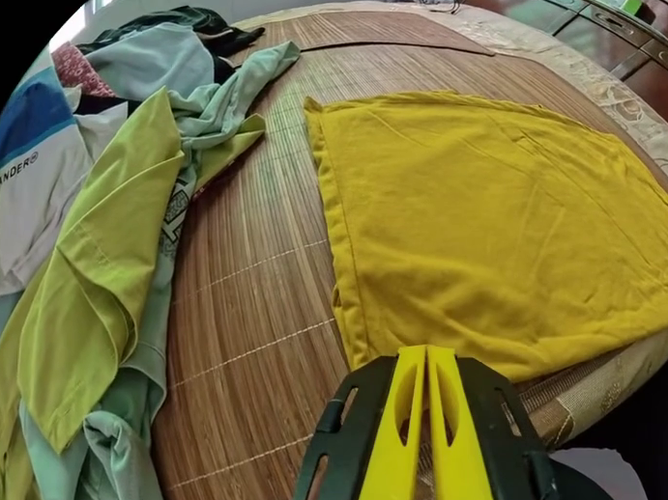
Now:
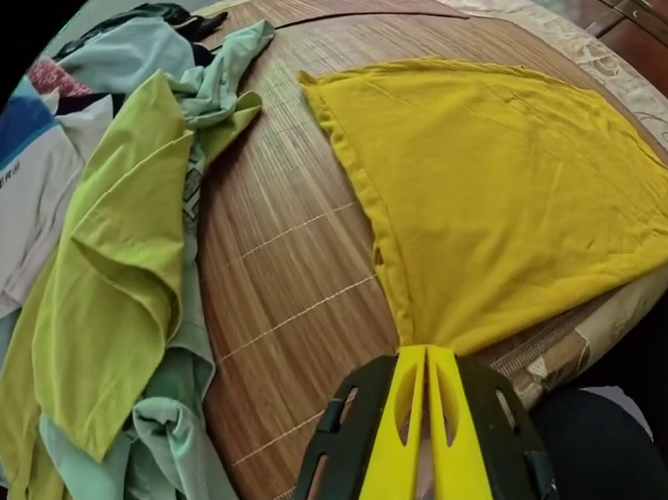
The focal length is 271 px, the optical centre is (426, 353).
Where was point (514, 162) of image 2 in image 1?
[510, 204]
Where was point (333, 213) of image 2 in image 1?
[303, 249]
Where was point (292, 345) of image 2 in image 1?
[237, 382]
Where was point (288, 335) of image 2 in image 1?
[235, 372]
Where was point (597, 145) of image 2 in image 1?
[610, 189]
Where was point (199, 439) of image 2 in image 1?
[136, 459]
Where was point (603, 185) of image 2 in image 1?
[612, 233]
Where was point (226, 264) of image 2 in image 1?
[196, 290]
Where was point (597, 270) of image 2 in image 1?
[593, 330]
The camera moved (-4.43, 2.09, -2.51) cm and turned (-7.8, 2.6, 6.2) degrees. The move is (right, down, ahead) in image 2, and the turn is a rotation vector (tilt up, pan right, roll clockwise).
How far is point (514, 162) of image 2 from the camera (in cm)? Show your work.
Match in image 1: (510, 204)
Lens distortion: too large to triangulate
Depth ≈ 26.5 cm
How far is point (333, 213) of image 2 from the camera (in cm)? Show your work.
Match in image 1: (303, 249)
Lens distortion: too large to triangulate
Depth ≈ 22.4 cm
